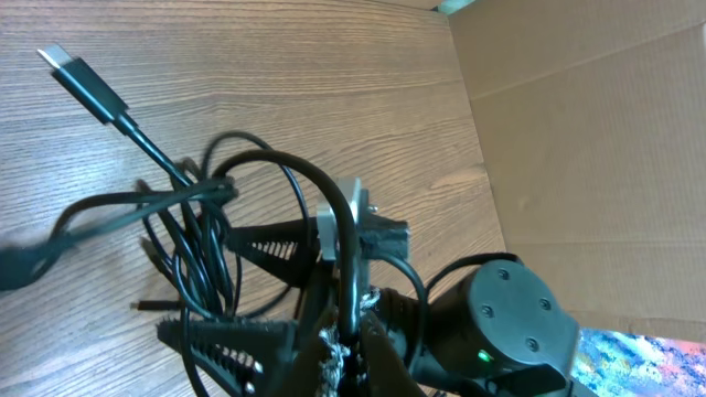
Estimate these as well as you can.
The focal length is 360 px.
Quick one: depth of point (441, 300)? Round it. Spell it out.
twenty-two centimetres
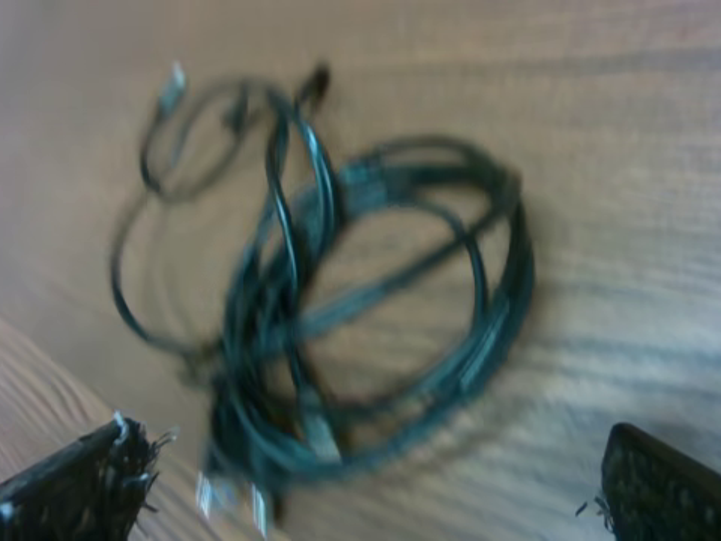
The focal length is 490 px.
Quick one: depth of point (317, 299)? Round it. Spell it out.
twenty-two centimetres
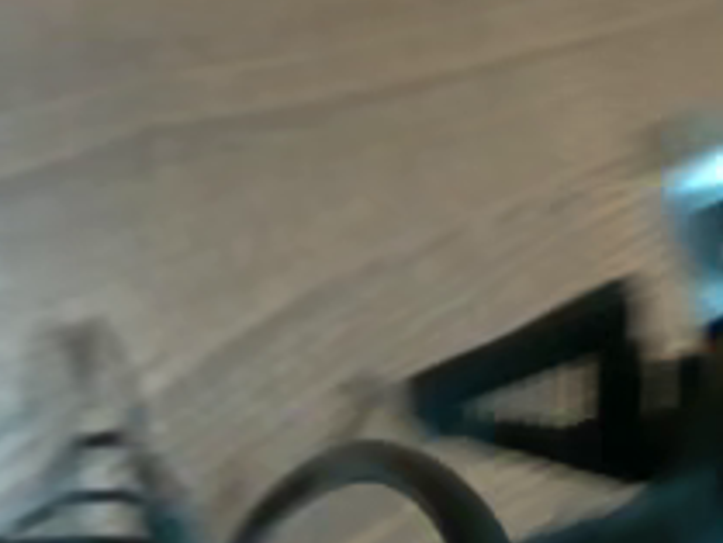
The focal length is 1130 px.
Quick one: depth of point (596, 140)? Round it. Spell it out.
seventy-four centimetres
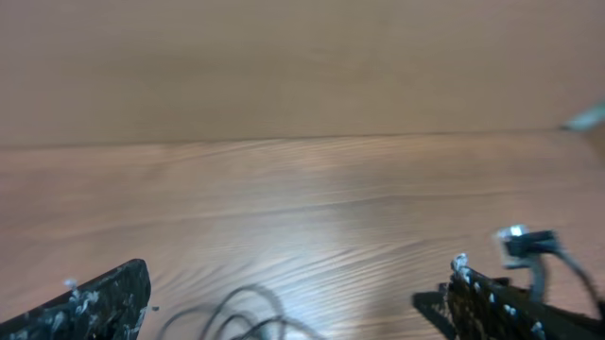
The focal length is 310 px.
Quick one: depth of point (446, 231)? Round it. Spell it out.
sixty-three centimetres
